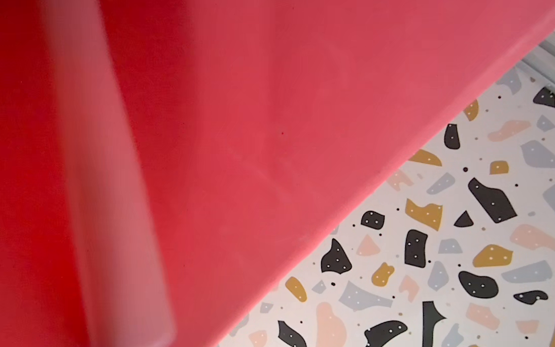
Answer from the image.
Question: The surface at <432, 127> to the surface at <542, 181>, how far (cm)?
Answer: 45.5

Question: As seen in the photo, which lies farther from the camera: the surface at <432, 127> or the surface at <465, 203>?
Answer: surface at <465, 203>

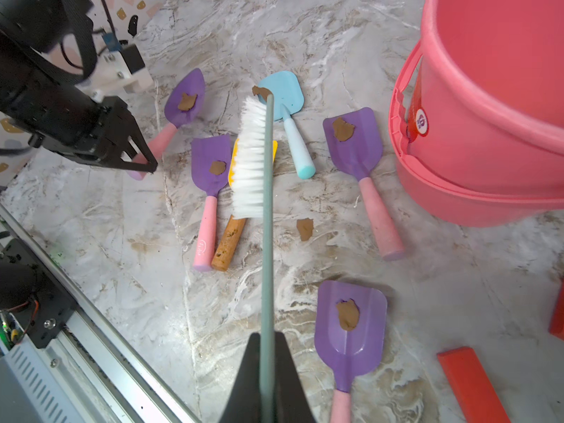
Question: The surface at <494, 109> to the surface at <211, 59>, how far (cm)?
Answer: 47.8

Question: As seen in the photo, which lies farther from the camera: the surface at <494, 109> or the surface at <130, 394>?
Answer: surface at <130, 394>

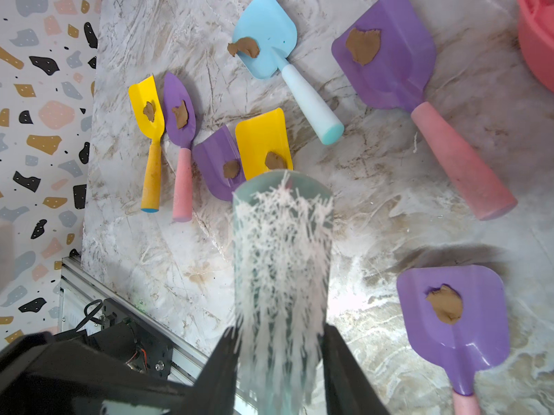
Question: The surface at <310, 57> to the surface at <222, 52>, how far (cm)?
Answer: 13.9

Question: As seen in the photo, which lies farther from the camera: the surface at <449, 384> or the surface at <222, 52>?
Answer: surface at <222, 52>

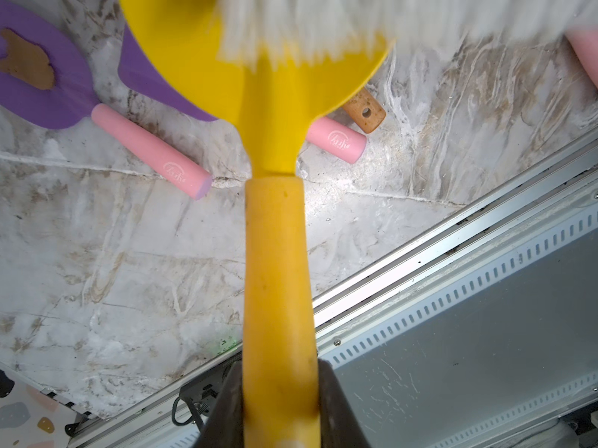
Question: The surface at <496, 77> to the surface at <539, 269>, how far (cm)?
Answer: 25.9

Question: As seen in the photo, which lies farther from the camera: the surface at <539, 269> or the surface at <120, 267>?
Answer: surface at <539, 269>

